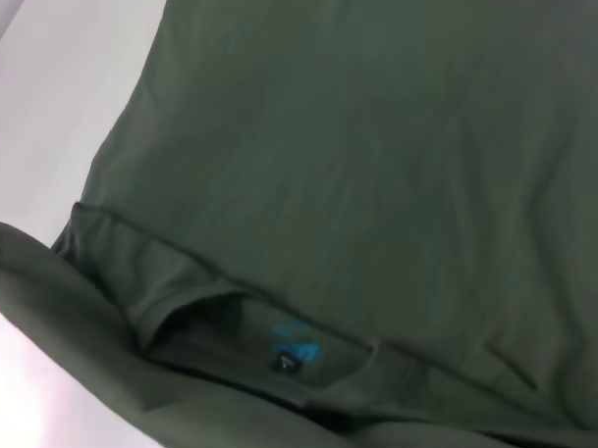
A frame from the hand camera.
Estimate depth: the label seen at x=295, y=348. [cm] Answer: 38 centimetres
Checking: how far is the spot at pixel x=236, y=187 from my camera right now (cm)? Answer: 46 centimetres
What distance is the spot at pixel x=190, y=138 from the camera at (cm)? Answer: 50 centimetres
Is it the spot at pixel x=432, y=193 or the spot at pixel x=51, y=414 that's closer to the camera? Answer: the spot at pixel x=432, y=193
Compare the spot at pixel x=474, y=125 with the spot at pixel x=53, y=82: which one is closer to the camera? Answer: the spot at pixel x=474, y=125
